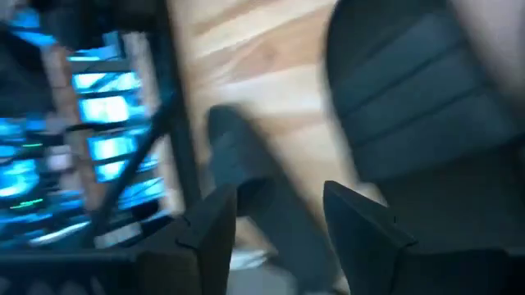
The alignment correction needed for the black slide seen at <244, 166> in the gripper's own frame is 2.7 cm to the left and 6.1 cm down.
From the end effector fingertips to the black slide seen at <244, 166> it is 17.2 cm.
